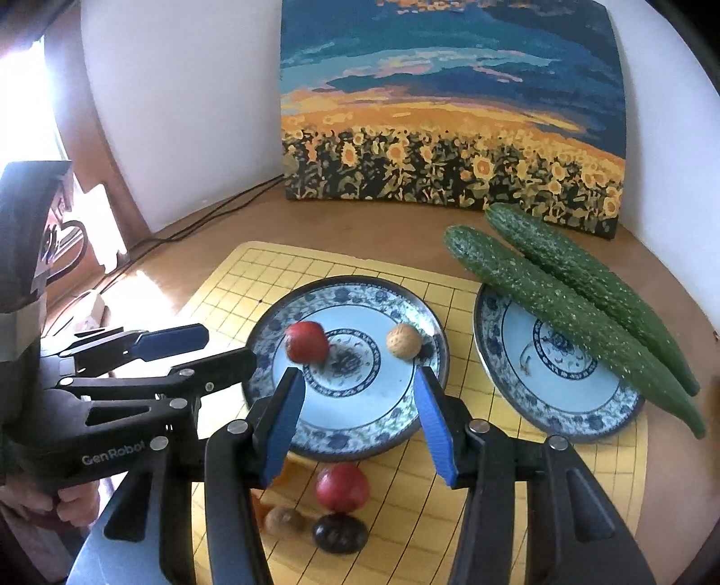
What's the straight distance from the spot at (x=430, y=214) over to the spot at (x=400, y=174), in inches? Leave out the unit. 2.6
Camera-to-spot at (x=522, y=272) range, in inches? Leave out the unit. 6.8
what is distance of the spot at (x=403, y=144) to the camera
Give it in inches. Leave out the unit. 12.0
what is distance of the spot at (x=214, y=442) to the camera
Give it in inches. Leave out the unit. 2.5
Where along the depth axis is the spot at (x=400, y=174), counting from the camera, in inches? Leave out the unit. 12.8
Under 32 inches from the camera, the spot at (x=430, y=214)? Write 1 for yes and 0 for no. 1
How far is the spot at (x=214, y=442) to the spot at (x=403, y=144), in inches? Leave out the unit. 13.8
